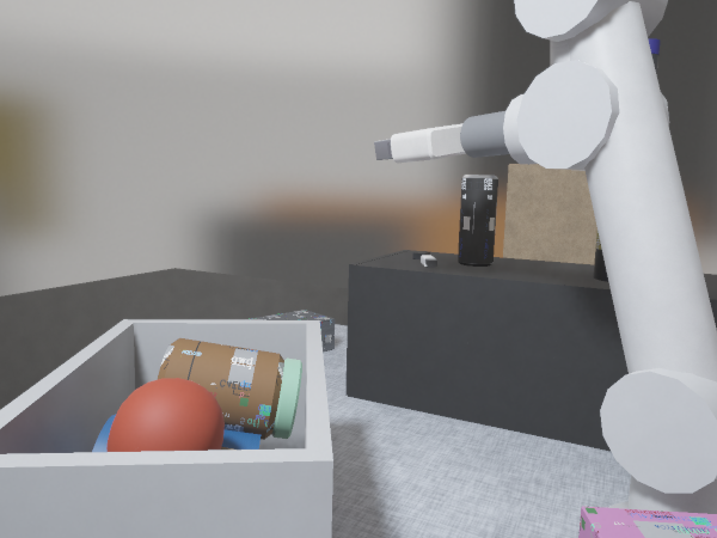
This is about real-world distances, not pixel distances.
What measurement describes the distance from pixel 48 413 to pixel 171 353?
0.091 metres

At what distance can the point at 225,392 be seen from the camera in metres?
0.422

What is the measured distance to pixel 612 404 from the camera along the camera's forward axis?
0.432 metres

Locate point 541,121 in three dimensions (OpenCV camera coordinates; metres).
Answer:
(0.158, -0.127, 0.472)

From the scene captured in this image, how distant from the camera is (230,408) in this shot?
42.3 cm

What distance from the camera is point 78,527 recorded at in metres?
0.279

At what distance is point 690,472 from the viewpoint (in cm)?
38.9

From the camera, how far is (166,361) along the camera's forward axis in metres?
0.424

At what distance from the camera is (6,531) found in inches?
10.86

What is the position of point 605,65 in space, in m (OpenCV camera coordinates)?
(0.196, -0.162, 0.434)

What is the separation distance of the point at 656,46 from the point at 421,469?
58.0cm

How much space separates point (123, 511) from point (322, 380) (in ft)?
0.521

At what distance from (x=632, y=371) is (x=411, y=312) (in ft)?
1.167

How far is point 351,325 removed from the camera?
2.644 feet
